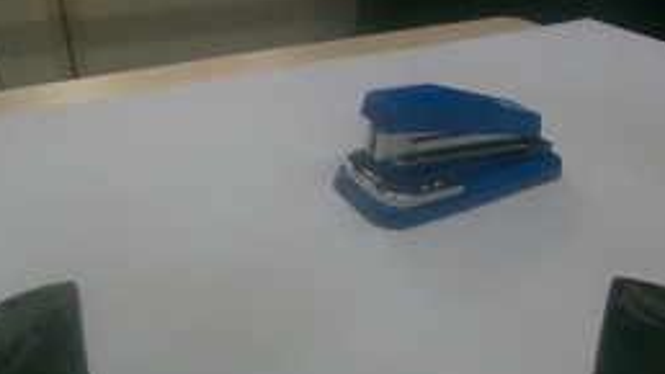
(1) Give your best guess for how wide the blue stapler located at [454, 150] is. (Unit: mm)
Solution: about 65mm
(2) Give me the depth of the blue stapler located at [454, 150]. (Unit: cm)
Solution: about 29.5cm
